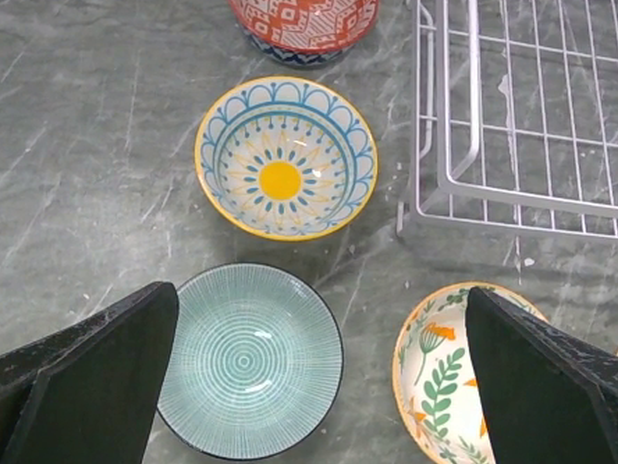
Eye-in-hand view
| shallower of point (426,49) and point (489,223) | Point (489,223). |
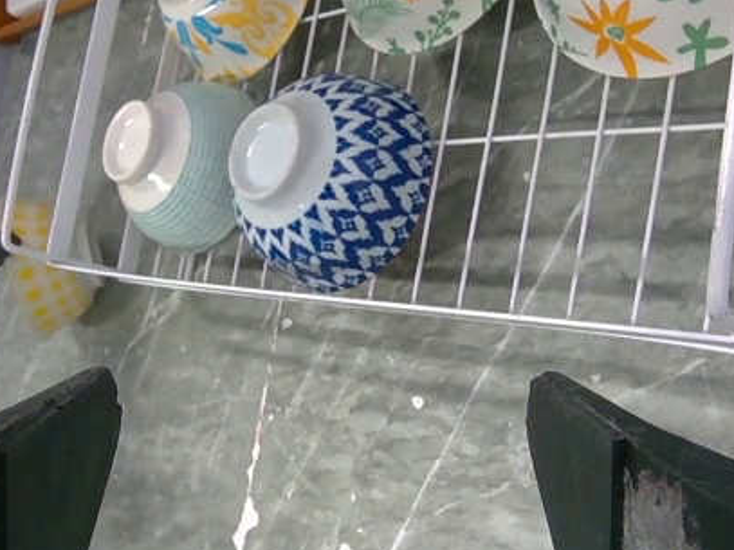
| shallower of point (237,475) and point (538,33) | Point (538,33). |
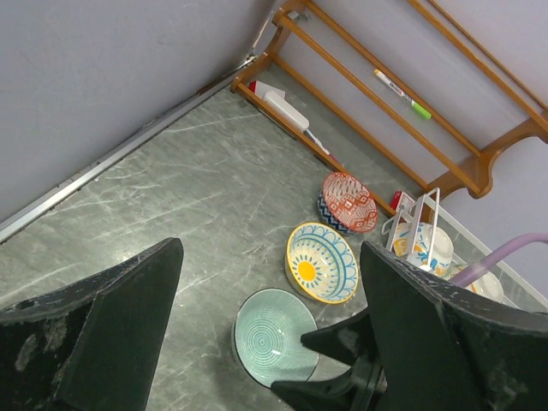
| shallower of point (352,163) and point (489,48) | Point (489,48). |
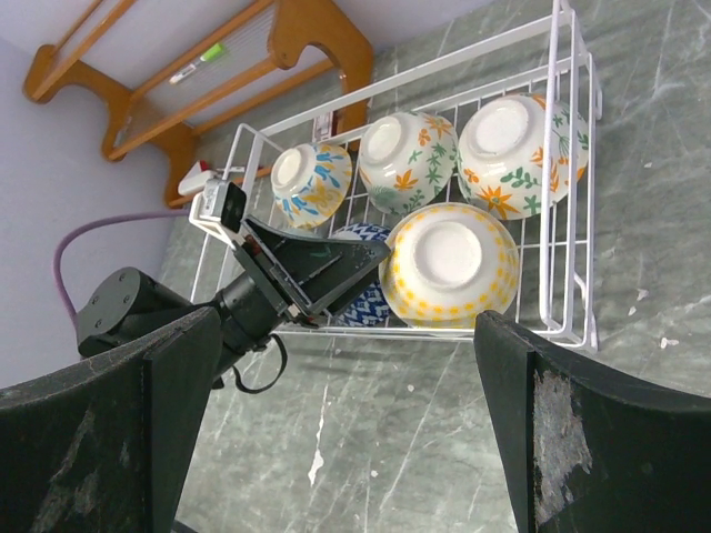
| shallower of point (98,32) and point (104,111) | Point (98,32). |
